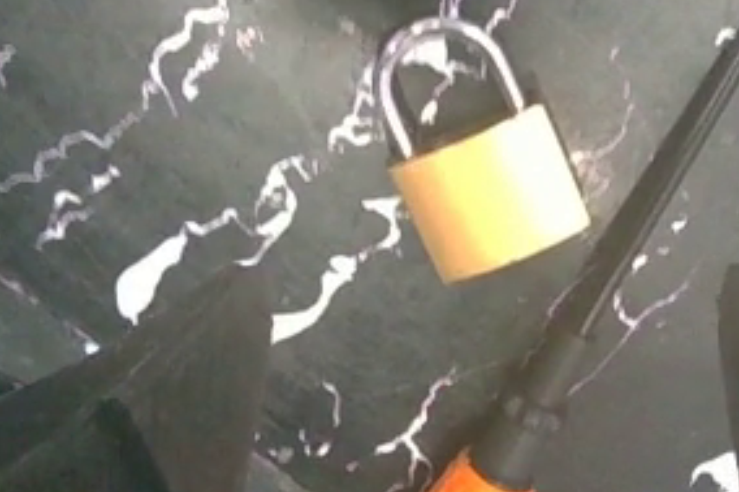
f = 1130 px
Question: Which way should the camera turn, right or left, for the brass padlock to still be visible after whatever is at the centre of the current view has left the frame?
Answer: right

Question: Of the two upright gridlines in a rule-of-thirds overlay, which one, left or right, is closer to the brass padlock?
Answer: right

